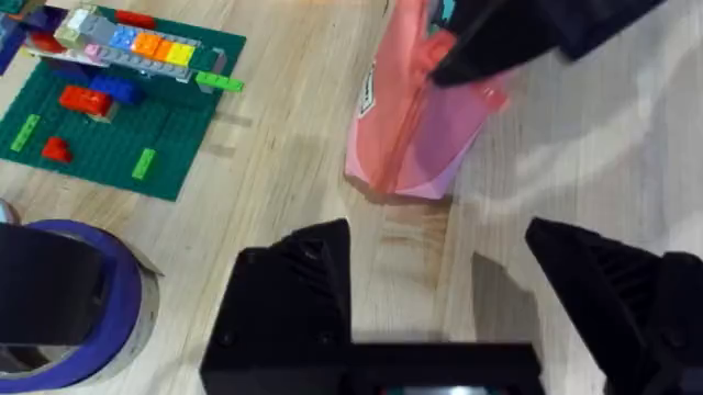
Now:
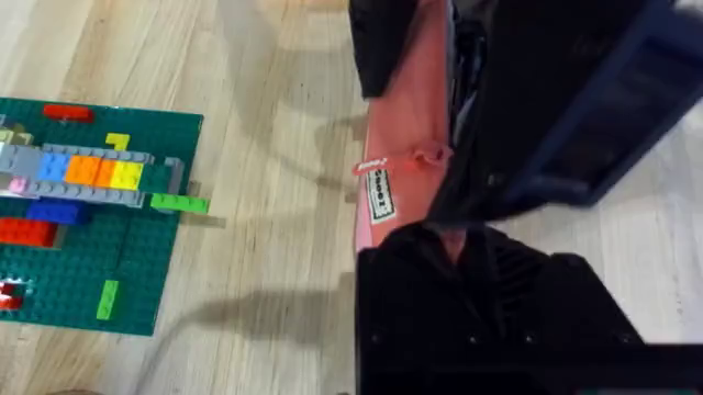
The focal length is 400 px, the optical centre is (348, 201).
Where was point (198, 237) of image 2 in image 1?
[226, 132]
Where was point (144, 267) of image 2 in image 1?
[177, 146]
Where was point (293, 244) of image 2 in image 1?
[306, 148]
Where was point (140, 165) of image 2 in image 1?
[192, 47]
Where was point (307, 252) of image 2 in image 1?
[317, 156]
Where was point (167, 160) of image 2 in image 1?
[214, 49]
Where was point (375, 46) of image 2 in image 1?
out of view
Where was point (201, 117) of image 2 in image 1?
[244, 39]
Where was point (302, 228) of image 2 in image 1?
[316, 137]
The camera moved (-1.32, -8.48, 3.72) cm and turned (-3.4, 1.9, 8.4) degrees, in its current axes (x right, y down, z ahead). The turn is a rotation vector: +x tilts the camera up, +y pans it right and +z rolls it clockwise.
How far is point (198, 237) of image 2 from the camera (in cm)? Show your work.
In image 1: (226, 132)
Lens distortion: small
With the camera's turn undone = (226, 132) rotated by (3.4, -1.9, -8.4) degrees = (199, 127)
Disparity in y = 127 - 237 = -110 px
Pixels from centre = 127 - 201 = -74 px
Depth = (focal length · move down - pixels from centre · move ahead) / disparity = (400 · (-8.48) - (-74) · 3.72) / (-110) = (-3392 - (-275.28)) / (-110) = -3116.72 / (-110) = 28.3 cm
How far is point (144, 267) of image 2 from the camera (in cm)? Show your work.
In image 1: (177, 146)
Lens distortion: small
With the camera's turn undone = (177, 146) rotated by (3.4, -1.9, -8.4) degrees = (151, 148)
Disparity in y = 148 - 267 = -119 px
Pixels from centre = 148 - 201 = -53 px
Depth = (focal length · move down - pixels from centre · move ahead) / disparity = (400 · (-8.48) - (-53) · 3.72) / (-119) = (-3392 - (-197.16)) / (-119) = -3194.84 / (-119) = 26.8 cm
